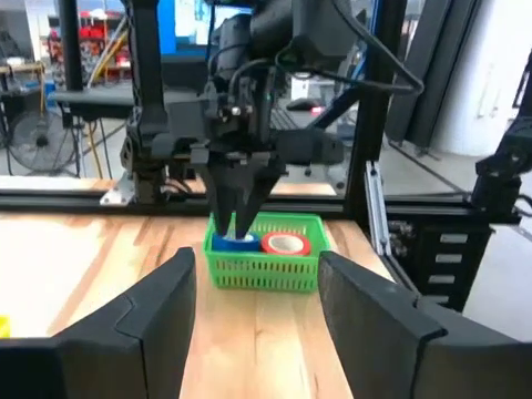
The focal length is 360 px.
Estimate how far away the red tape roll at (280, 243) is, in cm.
45.0
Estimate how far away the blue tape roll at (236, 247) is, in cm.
47.5
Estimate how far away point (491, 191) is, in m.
0.61
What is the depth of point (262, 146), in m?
0.33
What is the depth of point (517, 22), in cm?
310.6
